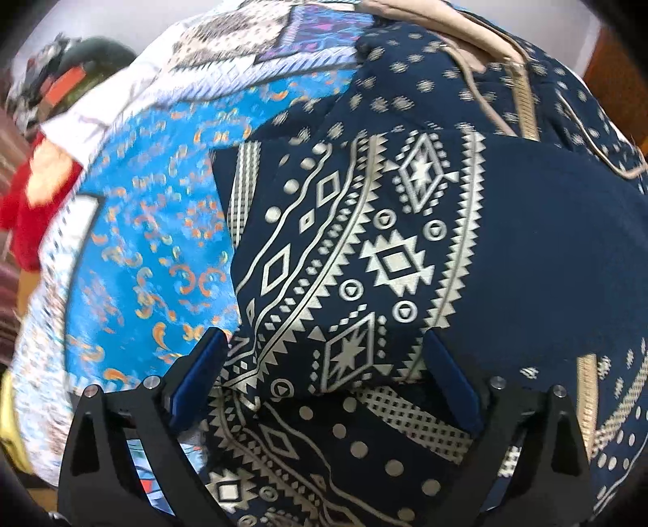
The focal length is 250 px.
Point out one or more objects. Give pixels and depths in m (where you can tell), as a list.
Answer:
- bright blue bedspread (161, 251): 0.139 m
- beige drawstring (470, 82): 0.125 m
- beige zipper (525, 101)
- navy hoodie (406, 260): 0.120 m

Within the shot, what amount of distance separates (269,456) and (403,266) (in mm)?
129

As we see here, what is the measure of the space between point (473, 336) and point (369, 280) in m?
0.058

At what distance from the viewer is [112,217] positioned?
0.128 meters

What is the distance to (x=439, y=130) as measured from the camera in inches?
5.02

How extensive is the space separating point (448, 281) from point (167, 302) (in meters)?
0.162

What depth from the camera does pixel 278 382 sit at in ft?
0.376

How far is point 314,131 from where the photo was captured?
0.527 feet

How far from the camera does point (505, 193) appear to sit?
0.115m

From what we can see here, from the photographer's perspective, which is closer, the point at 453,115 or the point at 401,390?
the point at 401,390

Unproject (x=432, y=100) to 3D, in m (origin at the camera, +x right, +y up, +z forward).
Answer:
(0.070, 0.104, 0.126)

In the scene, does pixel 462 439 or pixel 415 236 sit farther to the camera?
pixel 415 236

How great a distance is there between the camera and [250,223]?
0.141 metres

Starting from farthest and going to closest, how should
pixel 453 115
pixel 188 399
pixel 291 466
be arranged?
pixel 453 115
pixel 291 466
pixel 188 399

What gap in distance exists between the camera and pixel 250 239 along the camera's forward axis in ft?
0.450

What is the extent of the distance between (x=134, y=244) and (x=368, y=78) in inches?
7.71

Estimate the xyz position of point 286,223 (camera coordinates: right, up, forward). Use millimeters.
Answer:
(-21, 21, 135)

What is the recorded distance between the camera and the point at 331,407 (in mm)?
110
